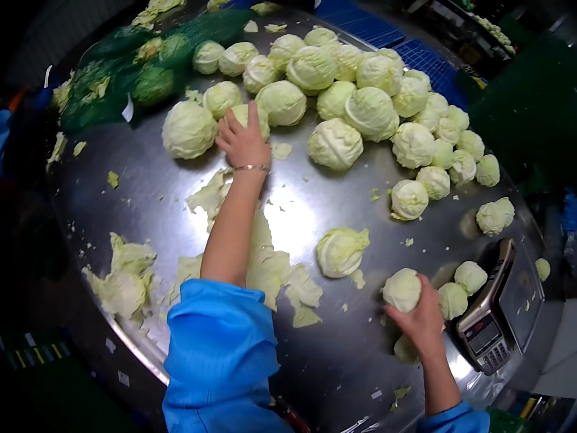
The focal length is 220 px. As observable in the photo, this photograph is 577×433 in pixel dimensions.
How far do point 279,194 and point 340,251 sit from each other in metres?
0.175

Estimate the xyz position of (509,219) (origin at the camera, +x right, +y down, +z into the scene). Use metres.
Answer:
(0.700, 0.015, 0.443)

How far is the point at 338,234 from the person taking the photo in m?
0.377

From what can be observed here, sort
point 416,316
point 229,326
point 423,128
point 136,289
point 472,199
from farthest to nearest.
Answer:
point 472,199 → point 423,128 → point 136,289 → point 416,316 → point 229,326

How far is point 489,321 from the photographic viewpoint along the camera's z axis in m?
0.350

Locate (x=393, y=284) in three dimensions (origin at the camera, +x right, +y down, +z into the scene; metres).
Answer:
(0.190, 0.127, 0.362)

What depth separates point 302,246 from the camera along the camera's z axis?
432 mm

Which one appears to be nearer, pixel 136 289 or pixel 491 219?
pixel 136 289

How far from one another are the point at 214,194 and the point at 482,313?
700 mm

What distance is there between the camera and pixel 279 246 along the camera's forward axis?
431 mm

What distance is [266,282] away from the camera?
40.1cm

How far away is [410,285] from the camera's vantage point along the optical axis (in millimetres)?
344

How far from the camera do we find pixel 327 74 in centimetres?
38.1

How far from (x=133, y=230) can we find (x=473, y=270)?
2.625 feet

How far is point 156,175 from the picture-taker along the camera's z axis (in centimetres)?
44.1

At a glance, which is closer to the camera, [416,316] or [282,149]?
[416,316]

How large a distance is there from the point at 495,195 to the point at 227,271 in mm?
876

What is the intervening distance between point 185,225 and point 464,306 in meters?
0.642

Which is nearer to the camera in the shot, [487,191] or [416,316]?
[416,316]

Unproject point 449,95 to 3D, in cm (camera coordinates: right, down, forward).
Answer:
(164.7, -127.3, 160.4)

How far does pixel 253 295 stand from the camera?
22.5 centimetres

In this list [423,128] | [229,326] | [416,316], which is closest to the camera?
[229,326]

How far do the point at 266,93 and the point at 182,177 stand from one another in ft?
0.838
